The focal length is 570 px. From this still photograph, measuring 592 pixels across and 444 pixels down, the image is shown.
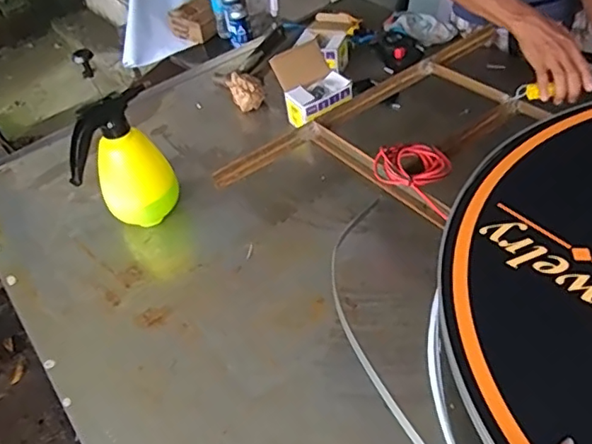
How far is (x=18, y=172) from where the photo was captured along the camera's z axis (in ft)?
4.391

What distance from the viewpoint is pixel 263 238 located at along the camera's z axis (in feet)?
3.497

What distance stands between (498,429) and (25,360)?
1745mm

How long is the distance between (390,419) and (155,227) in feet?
1.973

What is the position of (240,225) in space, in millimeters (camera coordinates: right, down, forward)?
(-118, 8, 1201)

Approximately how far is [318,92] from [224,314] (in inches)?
22.52

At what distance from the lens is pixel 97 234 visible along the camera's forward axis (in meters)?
1.124

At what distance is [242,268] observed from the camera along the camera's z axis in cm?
101.6

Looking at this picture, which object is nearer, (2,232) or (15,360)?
(2,232)

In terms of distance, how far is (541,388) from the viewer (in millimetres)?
626

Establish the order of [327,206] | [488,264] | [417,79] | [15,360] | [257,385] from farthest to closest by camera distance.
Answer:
[15,360] → [417,79] → [327,206] → [257,385] → [488,264]

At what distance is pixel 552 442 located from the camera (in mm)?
574

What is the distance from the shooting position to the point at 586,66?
101.5 centimetres

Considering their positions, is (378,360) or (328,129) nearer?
(378,360)

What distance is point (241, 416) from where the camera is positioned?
0.821 meters

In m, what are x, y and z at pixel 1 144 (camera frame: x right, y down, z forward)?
(-1.114, -0.293, 2.145)

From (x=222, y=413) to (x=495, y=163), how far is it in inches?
22.24

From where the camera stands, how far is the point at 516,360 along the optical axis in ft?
2.153

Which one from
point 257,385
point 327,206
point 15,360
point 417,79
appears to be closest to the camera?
point 257,385

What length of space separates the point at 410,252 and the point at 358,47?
0.729 metres

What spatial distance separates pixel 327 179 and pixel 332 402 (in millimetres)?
492

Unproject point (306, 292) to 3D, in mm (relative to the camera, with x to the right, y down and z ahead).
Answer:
(18, 118, 949)

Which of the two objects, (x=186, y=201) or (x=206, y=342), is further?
(x=186, y=201)
